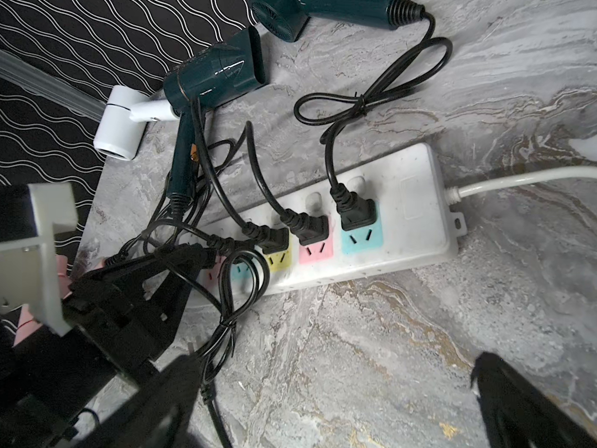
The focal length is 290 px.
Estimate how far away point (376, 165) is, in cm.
22.5
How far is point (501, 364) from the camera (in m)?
0.087
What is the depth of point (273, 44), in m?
0.413
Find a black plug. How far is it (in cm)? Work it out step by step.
Pixel: (356, 209)
Edge pixels: (337, 210), (371, 199)
Size in pixels = √((371 − 337)² + (210 − 199)²) = 36 px
True size ≈ 2.7 cm
Depth = focal length × true size ÷ size in pixels = 290 × 2.7 ÷ 36 = 21.8 cm
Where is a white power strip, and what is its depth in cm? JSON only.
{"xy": [410, 238], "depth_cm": 19.4}
